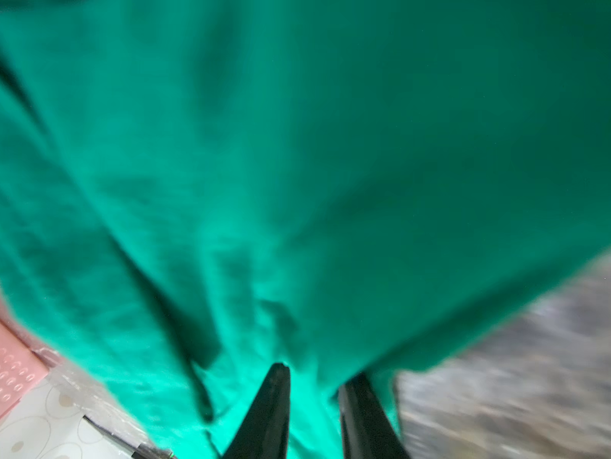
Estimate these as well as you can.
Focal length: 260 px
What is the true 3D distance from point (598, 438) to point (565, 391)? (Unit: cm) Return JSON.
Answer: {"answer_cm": 1.7}
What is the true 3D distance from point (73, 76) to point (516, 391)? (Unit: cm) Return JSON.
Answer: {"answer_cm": 13.8}
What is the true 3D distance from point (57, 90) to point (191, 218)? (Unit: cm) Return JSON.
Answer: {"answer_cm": 4.4}
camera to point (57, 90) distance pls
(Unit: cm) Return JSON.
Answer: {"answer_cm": 6.8}
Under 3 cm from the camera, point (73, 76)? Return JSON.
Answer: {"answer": false}
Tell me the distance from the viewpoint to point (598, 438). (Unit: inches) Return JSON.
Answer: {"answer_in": 2.6}
